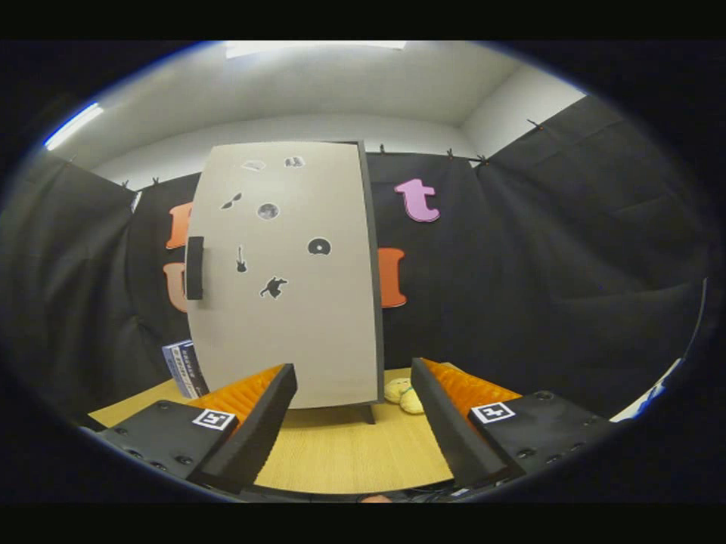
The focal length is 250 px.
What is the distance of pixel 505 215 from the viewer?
1.05 metres

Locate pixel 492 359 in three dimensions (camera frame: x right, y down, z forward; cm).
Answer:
(67.4, 50.3, 107.3)

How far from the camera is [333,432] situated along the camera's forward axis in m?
0.52

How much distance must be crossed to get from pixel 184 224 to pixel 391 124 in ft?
6.75

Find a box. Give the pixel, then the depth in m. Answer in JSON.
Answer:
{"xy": [185, 369], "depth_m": 0.668}

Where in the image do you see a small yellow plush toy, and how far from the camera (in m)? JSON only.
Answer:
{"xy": [404, 394], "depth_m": 0.648}

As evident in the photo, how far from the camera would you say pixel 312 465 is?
366 millimetres

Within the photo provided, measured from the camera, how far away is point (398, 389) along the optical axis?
27.42 inches

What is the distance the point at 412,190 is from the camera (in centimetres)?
123.0

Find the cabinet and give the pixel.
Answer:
(287, 279)

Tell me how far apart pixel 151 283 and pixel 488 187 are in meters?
2.02

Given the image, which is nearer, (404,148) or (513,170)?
(513,170)

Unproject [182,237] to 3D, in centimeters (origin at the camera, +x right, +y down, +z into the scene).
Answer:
(-101.9, -23.9, 112.6)

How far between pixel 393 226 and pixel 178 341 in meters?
1.38

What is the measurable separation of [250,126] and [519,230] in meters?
2.38

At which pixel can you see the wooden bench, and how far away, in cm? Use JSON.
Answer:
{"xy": [344, 453], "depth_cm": 41.8}

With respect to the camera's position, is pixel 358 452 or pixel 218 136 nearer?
pixel 358 452

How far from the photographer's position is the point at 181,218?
3.747ft

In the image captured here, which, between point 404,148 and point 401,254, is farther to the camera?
point 404,148

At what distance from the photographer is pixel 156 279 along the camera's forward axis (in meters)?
1.07

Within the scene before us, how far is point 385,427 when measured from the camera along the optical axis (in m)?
0.54
